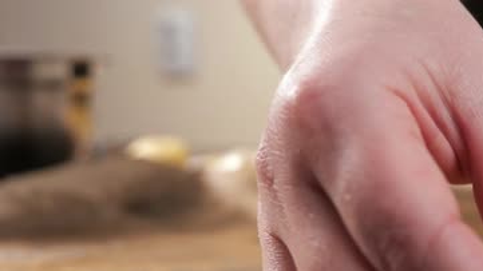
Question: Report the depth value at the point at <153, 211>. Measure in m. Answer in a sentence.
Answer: It's 1.40m away.

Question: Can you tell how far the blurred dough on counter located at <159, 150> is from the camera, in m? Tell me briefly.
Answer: Approximately 1.58m.

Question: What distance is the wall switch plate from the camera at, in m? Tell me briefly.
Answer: 2.30m from the camera.

